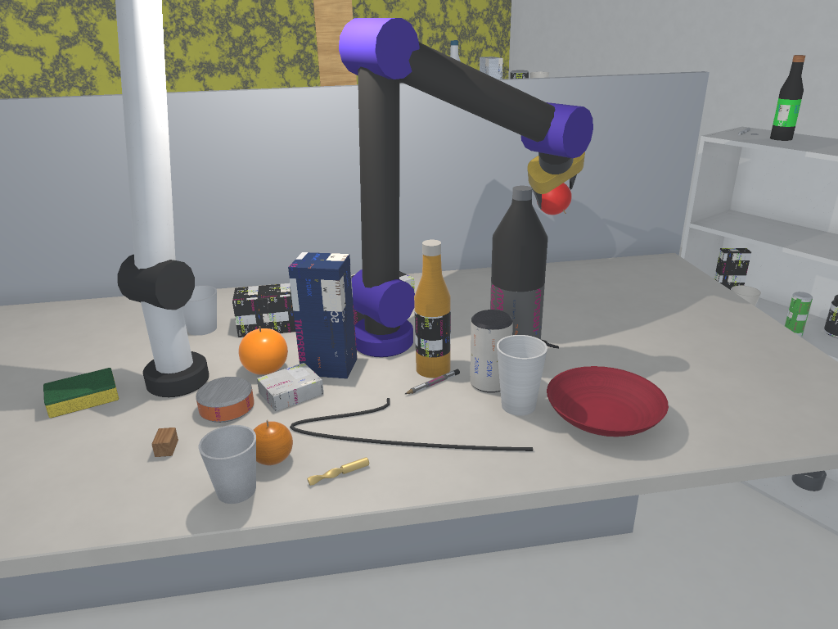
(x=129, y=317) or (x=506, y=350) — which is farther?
(x=129, y=317)

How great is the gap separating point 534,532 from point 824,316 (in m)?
1.161

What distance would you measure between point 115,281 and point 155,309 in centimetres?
48.7

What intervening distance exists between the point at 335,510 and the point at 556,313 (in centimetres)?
67.5

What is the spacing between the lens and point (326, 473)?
854 millimetres

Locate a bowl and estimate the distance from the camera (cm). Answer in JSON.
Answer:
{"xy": [607, 400], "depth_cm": 100.4}

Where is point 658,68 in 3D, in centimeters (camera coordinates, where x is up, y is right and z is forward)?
(156.4, 152.2, 406.4)

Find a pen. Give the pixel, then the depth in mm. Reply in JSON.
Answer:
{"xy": [433, 382], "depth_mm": 1058}

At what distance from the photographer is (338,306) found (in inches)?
40.47

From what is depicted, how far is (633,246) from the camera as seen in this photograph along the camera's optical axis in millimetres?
1569

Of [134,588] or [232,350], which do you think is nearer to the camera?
[232,350]

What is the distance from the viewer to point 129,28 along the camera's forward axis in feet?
2.858

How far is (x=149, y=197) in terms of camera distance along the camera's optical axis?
37.01 inches

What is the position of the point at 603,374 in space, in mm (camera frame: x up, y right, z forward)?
(-97, 297, 1029)

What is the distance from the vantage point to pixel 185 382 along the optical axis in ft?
3.414

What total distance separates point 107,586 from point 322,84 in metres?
1.710

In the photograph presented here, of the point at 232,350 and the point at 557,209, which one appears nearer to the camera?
the point at 232,350

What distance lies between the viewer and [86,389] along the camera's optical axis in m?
1.017

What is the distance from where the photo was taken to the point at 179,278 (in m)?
0.993
